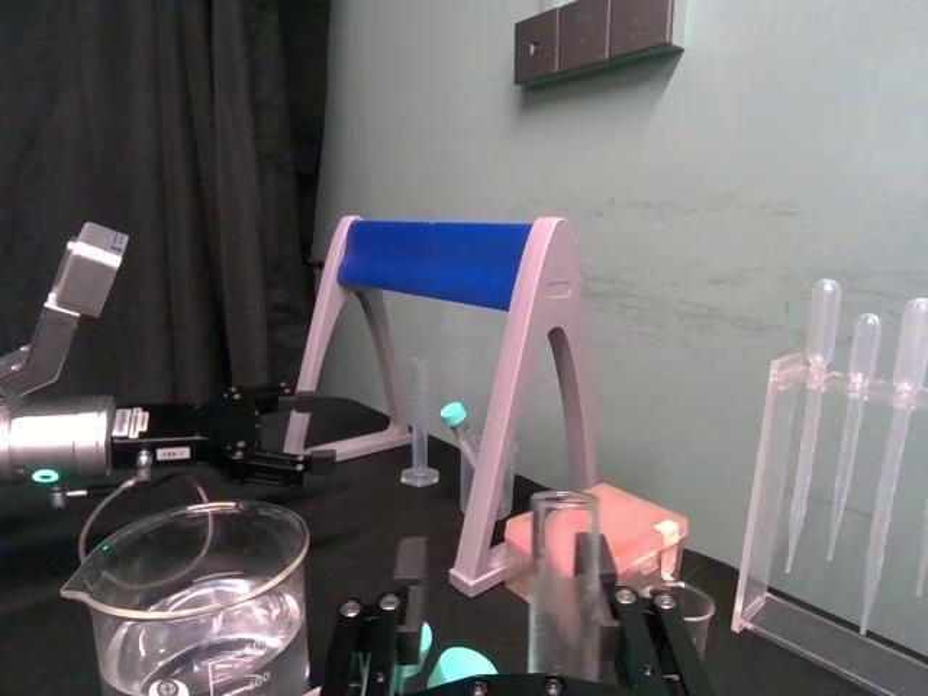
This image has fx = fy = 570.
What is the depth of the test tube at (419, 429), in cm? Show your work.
Physical size ≈ 13.7 cm
Edges: (419, 357), (419, 486)
Size in the image = 486 - 357 = 129 px
Depth = focal length * physical size / size in the image = 570 * 13.7 / 129 = 60.5 cm
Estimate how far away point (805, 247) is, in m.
0.62
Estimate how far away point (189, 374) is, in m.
1.03
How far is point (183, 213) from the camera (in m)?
0.99
